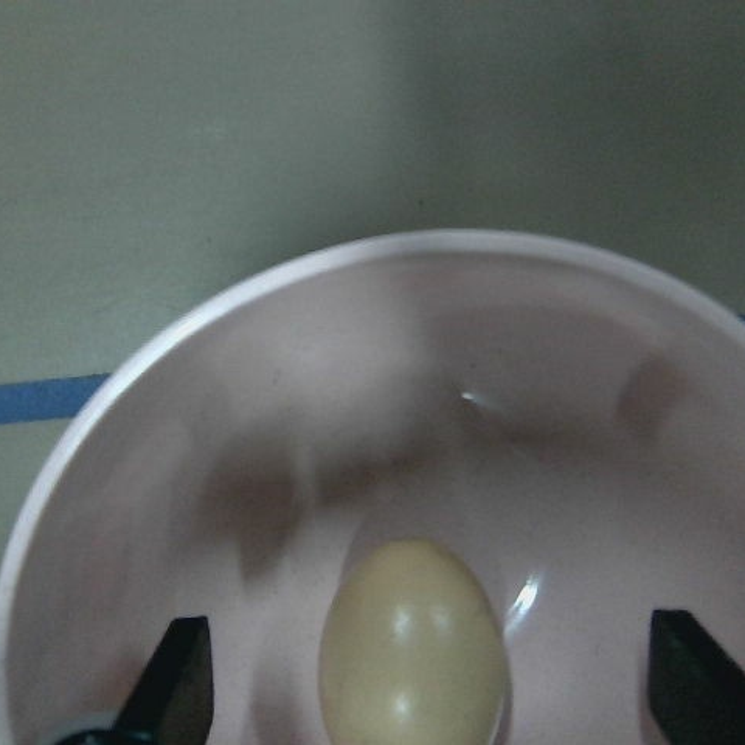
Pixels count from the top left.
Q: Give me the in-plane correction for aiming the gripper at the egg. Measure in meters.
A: 0.002 metres to the left, 0.005 metres down
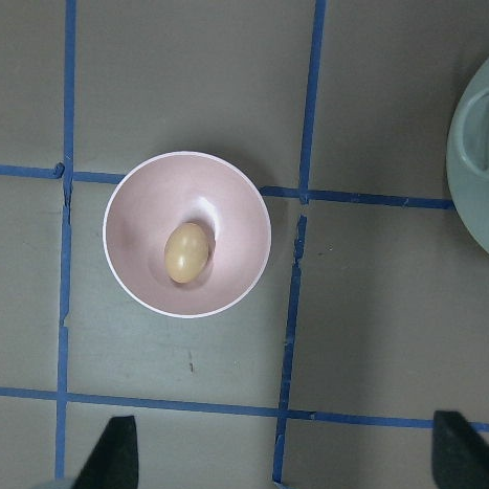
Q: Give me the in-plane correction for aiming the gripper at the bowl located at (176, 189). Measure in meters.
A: 0.080 metres to the left, 0.087 metres up
